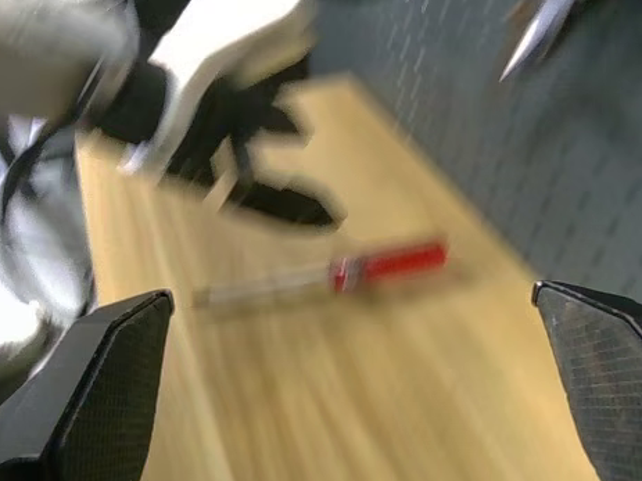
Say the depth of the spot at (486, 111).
about 0.379 m
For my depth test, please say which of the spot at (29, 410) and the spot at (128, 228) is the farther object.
the spot at (128, 228)
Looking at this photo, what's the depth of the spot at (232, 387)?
about 0.321 m
